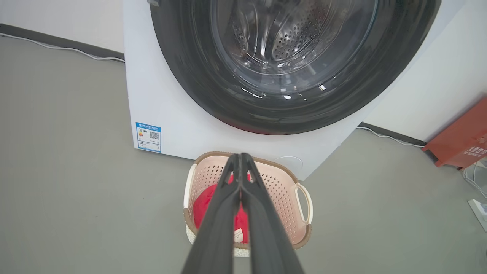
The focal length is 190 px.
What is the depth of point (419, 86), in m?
1.015
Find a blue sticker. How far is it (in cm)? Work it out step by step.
Location: (147, 131)
Endpoints: (137, 137), (160, 137)
Apparent span = 160 - 137 = 23 px
Actual span ≈ 7.1 cm
Depth = focal length * actual span / apparent span = 190 * 7.1 / 23 = 58.7 cm
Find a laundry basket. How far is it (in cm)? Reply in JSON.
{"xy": [279, 180], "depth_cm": 54.6}
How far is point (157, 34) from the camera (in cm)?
33.3
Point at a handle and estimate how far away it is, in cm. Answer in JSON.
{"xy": [301, 187], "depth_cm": 48.1}
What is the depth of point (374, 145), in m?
1.101
